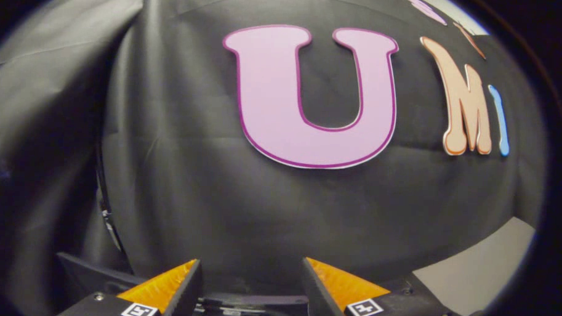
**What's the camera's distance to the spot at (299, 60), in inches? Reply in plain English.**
Seen from the camera, the spot at (299, 60) lies at a depth of 12.2 in.

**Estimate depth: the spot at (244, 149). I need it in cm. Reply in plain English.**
Along the camera's viewing axis, the spot at (244, 149) is 32.0 cm out.

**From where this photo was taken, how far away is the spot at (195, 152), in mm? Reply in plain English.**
The range from the camera to the spot at (195, 152) is 306 mm.

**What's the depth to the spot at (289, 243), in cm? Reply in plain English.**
Measured from the camera, the spot at (289, 243) is 32.8 cm away.

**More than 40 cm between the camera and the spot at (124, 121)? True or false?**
false

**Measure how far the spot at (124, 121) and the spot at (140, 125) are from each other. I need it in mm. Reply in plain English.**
Taking depth into account, the spot at (124, 121) and the spot at (140, 125) are 35 mm apart.

